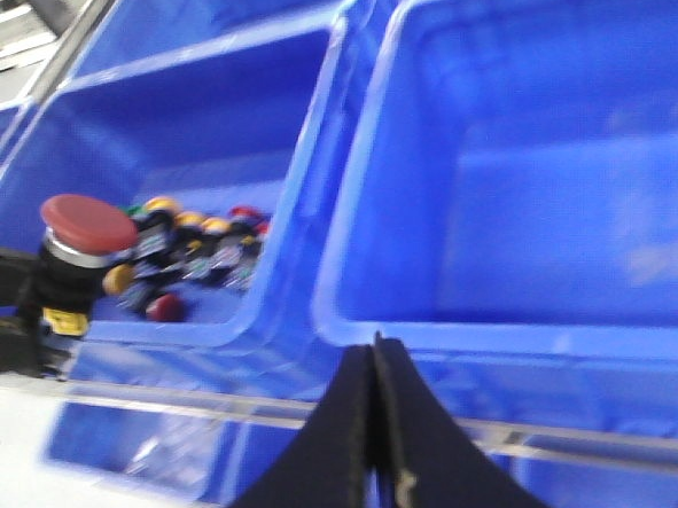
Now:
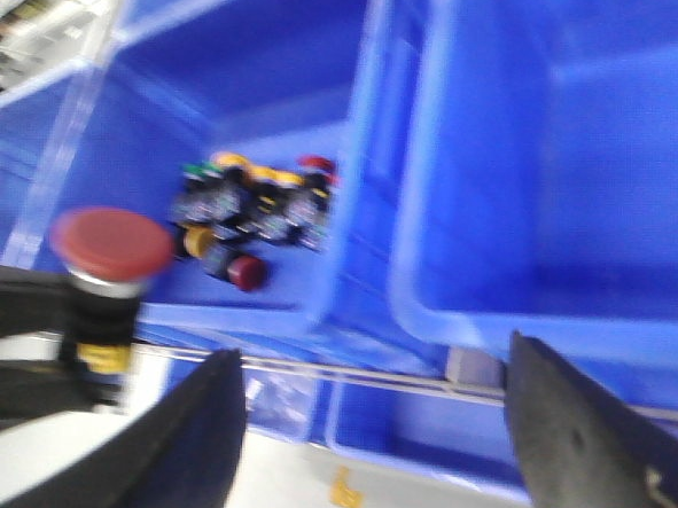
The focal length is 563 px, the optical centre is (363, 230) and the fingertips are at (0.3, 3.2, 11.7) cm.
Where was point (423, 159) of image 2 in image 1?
[349, 200]
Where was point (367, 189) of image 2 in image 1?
[297, 229]
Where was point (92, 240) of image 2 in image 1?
[72, 216]
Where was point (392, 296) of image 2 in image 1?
[315, 310]
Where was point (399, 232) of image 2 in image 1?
[325, 254]
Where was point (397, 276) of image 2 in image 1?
[320, 292]
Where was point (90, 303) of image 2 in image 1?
[60, 271]
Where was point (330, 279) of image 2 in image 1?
[259, 295]
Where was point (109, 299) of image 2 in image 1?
[78, 268]
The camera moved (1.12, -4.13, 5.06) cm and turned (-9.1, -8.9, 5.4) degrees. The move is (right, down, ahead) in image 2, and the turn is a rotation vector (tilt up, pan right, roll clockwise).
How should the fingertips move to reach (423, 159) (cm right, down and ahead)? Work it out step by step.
Match in image 1: (349, 200)
Lens distortion: small
With the camera's turn undone = (349, 200) rotated by (9.1, 8.9, -5.4) degrees = (430, 105)
Parallax in y = 105 − 159 = -54 px
Pixels from centre = 105 − 230 = -125 px
Depth = (focal length × move down − pixels from centre × move ahead) ÷ parallax = (563 × (-4.13) − (-125) × 5.06) ÷ (-54) = (-2325.19 − (-632.5)) ÷ (-54) = -1692.69 ÷ (-54) = 31.3 cm
Right of the camera = (x − centre x) × depth ÷ focal length = (423 − 363) × 31.3 ÷ 563 = 3.3 cm
Down from the camera = (y − centre y) × depth ÷ focal length = (159 − 230) × 31.3 ÷ 563 = -3.9 cm
From the fingertips = (right, down, depth) − fingertips = (3.3, -3.9, 31.3) − (0.3, 3.2, 11.7) = (3.0, -7.1, 19.6) cm
Would the fingertips close on that exact spot? no
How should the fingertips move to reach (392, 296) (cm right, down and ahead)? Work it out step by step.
Match in image 1: (315, 310)
Lens distortion: small
With the camera's turn undone = (315, 310) rotated by (9.1, 8.9, -5.4) degrees = (406, 220)
Parallax in y = 220 − 296 = -76 px
Pixels from centre = 220 − 230 = -10 px
Depth = (focal length × move down − pixels from centre × move ahead) ÷ parallax = (563 × (-4.13) − (-10) × 5.06) ÷ (-76) = (-2325.19 − (-50.6)) ÷ (-76) = -2274.59 ÷ (-76) = 29.9 cm
Right of the camera = (x − centre x) × depth ÷ focal length = (392 − 363) × 29.9 ÷ 563 = 1.5 cm
Down from the camera = (y − centre y) × depth ÷ focal length = (296 − 230) × 29.9 ÷ 563 = 3.5 cm
From the fingertips = (right, down, depth) − fingertips = (1.5, 3.5, 29.9) − (0.3, 3.2, 11.7) = (1.2, 0.3, 18.2) cm
Would the fingertips close on that exact spot? no
